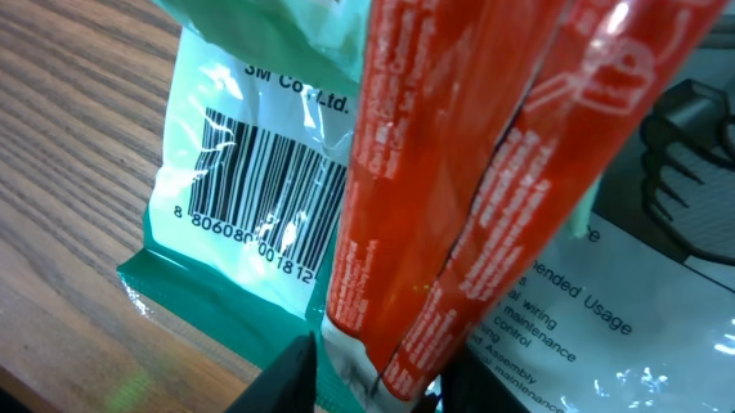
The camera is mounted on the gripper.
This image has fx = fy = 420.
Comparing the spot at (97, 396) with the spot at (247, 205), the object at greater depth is the spot at (97, 396).
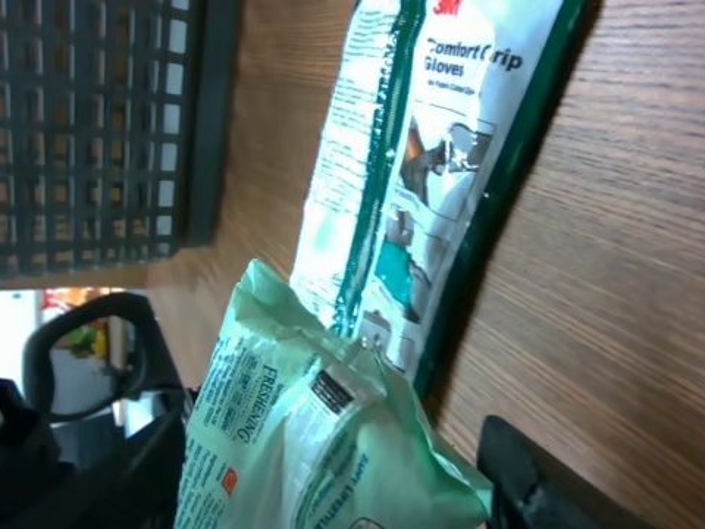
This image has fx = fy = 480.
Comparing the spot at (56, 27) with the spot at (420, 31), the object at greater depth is the spot at (56, 27).
